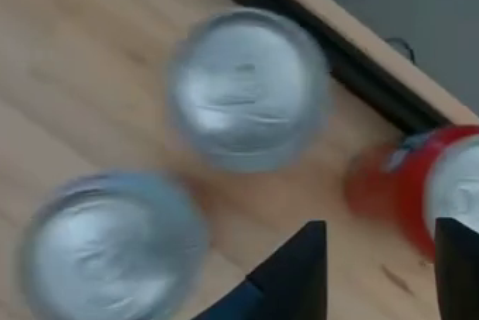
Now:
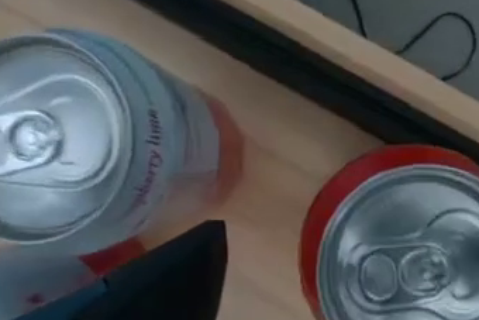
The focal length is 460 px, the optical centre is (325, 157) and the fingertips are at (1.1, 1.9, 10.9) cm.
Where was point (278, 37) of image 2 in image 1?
[344, 43]
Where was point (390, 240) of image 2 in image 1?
[466, 180]
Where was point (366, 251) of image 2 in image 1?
[453, 184]
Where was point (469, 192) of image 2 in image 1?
out of view
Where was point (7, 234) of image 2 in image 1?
[216, 147]
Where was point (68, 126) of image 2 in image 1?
[271, 79]
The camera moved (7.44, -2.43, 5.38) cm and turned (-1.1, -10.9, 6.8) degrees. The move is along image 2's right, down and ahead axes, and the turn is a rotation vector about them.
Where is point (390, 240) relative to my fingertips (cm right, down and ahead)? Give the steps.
In image 1: (466, 180)
Lens distortion: small
With the camera's turn undone = (466, 180) rotated by (1.1, 10.9, -6.8) degrees = (570, 149)
Shift in x = 570 - 390 = 180 px
Pixels from centre = 570 - 325 = 245 px
Depth = (focal length * move right - pixels from centre * move ahead) / shift = (460 * 7.44 - 245 * 5.38) / 180 = (3422.4 - 1318.1) / 180 = 2104.3 / 180 = 11.7 cm
Right of the camera = (x - centre x) * depth / focal length = (390 - 325) * 11.7 / 460 = 1.7 cm
Down from the camera = (y - centre y) * depth / focal length = (240 - 157) * 11.7 / 460 = 2.1 cm
From the fingertips = (right, down, depth) - fingertips = (1.7, 2.1, 11.7) - (1.1, 1.9, 10.9) = (0.6, 0.2, 0.8) cm
Is that point where the fingertips would close? maybe
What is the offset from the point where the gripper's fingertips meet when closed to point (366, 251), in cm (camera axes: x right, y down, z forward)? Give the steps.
In image 1: (453, 184)
Lens distortion: small
With the camera's turn undone = (453, 184) rotated by (1.1, 10.9, -6.8) degrees = (556, 155)
Shift in x = 556 - 366 = 190 px
Pixels from centre = 556 - 325 = 231 px
Depth = (focal length * move right - pixels from centre * move ahead) / shift = (460 * 7.44 - 231 * 5.38) / 190 = (3422.4 - 1242.78) / 190 = 2179.62 / 190 = 11.5 cm
Right of the camera = (x - centre x) * depth / focal length = (366 - 325) * 11.5 / 460 = 1.0 cm
Down from the camera = (y - centre y) * depth / focal length = (251 - 157) * 11.5 / 460 = 2.4 cm
From the fingertips = (right, down, depth) - fingertips = (1.0, 2.4, 11.5) - (1.1, 1.9, 10.9) = (-0.1, 0.5, 0.6) cm
Is that point where the fingertips would close? yes
